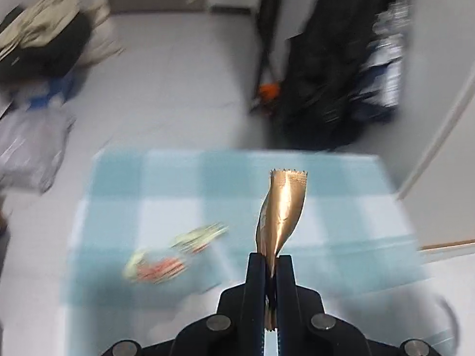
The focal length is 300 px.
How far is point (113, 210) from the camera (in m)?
0.325
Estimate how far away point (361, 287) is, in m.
0.320
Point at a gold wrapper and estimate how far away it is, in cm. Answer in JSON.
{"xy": [283, 204], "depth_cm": 11.4}
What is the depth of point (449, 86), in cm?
36.6
